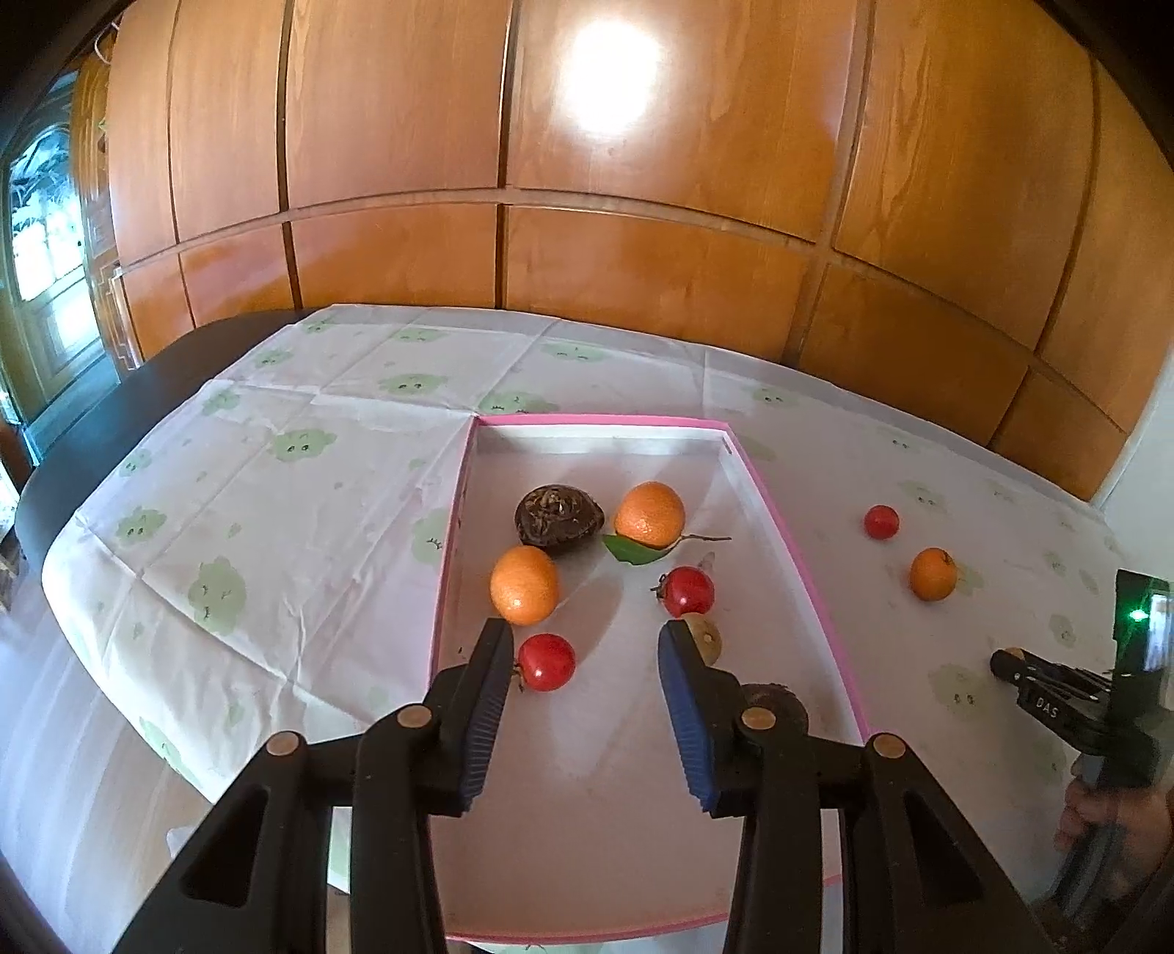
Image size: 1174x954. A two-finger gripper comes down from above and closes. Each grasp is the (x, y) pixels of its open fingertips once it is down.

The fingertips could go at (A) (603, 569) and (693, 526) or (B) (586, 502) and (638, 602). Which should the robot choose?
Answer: A

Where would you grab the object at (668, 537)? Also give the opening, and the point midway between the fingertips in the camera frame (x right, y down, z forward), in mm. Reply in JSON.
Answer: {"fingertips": [[610, 496], [672, 590]], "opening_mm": 78, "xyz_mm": [32, 16, 260]}

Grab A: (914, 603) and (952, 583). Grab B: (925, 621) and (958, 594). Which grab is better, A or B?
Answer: A

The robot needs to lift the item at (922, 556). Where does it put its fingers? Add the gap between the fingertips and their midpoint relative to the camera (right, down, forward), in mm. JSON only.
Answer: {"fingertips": [[886, 558], [964, 608]], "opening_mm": 85, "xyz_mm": [255, 54, 261]}

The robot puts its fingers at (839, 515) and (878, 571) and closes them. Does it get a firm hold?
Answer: No

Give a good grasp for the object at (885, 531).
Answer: [[840, 506], [913, 543]]

